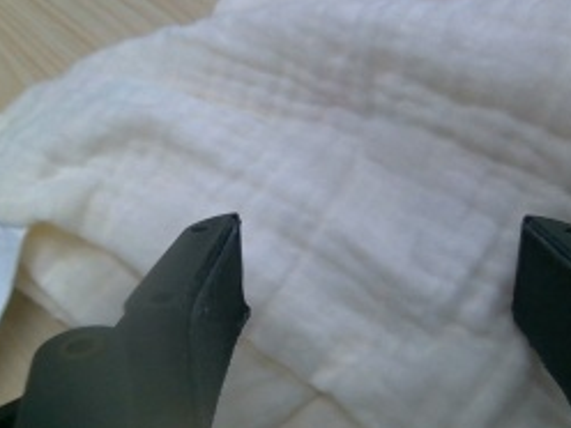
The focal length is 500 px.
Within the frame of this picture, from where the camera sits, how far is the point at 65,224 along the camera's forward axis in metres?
0.12

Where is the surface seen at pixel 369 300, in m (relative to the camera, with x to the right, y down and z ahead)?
(0.020, 0.021, 0.118)

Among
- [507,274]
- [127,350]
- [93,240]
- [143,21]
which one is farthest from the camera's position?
[143,21]

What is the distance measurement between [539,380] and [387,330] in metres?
0.03

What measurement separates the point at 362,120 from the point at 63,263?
80mm

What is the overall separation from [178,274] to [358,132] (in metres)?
0.07

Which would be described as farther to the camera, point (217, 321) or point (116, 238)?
point (116, 238)

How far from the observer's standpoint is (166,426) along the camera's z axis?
6.9 centimetres

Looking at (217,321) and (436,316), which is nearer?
(217,321)

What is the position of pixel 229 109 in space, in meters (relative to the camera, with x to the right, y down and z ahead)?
(-0.014, -0.028, 0.134)

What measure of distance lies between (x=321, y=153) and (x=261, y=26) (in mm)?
38

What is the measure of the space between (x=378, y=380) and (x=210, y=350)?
0.162 ft

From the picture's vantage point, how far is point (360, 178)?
13.1 centimetres

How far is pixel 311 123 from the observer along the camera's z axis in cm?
13.0

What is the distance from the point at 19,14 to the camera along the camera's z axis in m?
0.20

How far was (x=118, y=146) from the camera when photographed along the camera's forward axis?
131 millimetres

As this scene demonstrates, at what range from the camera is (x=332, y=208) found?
0.12m

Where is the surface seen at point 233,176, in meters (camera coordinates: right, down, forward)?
(-0.012, -0.009, 0.120)

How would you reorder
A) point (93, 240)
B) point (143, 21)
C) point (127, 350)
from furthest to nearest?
point (143, 21), point (93, 240), point (127, 350)

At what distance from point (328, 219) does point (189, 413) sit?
0.203 ft

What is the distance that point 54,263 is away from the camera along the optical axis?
121 millimetres

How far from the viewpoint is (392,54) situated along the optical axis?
12.9 centimetres
